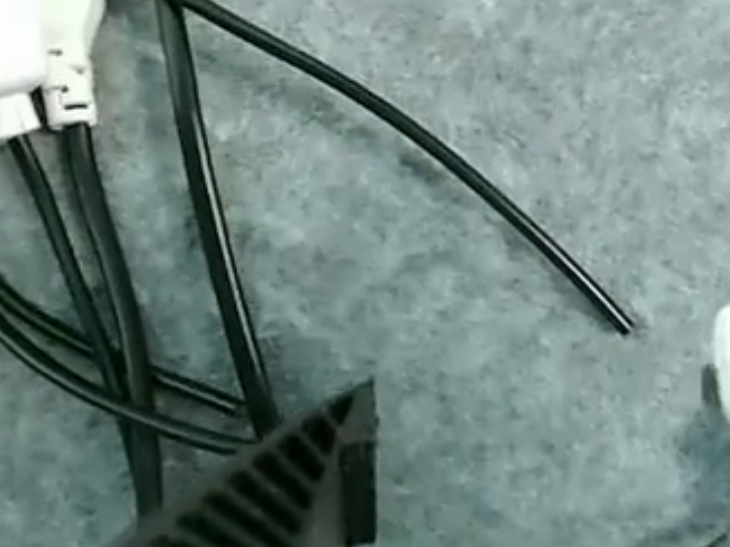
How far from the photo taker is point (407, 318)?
0.648 ft

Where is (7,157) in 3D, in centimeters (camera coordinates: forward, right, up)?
(21.1, -7.3, 2.4)

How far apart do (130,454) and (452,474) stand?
2.41 inches

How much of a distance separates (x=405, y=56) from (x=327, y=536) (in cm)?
11.9

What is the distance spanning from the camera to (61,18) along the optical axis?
20.1cm

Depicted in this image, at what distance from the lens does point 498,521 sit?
0.627ft

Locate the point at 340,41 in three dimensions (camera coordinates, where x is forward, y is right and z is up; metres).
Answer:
(0.206, -0.005, 0.047)

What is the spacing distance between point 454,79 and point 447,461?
0.249ft

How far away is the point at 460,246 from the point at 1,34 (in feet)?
0.306

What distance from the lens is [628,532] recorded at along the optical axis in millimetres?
188

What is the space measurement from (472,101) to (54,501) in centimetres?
11.3

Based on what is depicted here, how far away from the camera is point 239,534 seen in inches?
3.97

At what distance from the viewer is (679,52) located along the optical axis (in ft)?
0.647

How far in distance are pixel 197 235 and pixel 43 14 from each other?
51 millimetres

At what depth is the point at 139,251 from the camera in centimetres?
20.5

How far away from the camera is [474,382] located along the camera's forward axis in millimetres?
195

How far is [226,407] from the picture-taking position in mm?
195

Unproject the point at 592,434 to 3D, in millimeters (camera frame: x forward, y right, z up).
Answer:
(191, 44, -31)
